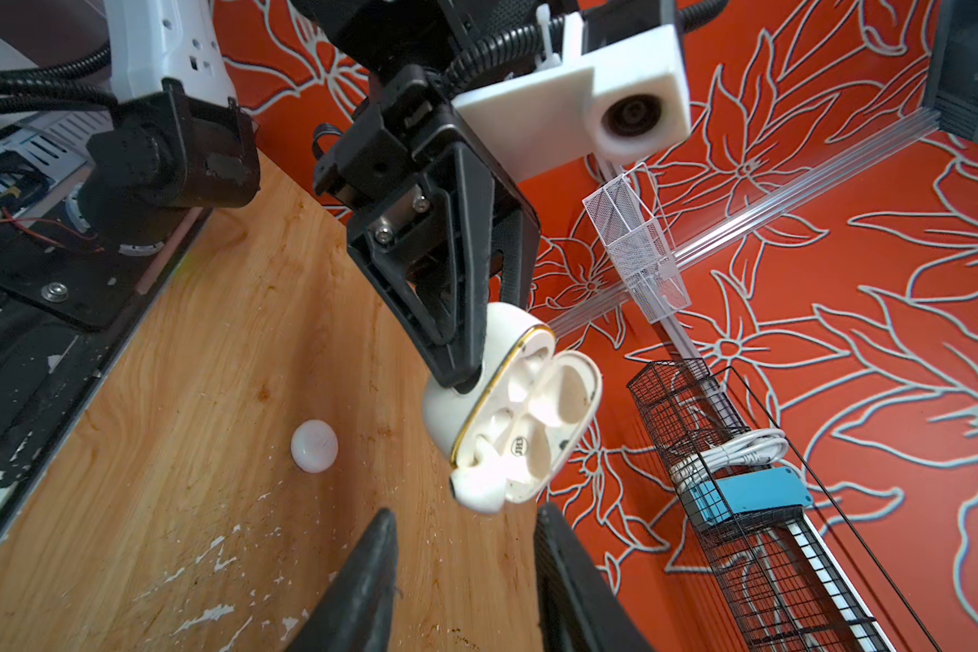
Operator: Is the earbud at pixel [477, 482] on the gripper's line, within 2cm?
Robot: Yes.
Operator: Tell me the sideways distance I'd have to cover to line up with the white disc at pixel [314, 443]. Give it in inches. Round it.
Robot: 6 left
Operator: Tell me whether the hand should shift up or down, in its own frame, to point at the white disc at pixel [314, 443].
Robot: down
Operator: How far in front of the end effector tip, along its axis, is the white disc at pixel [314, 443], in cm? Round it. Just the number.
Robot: 22
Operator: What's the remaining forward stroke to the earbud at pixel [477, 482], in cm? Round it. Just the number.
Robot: 2
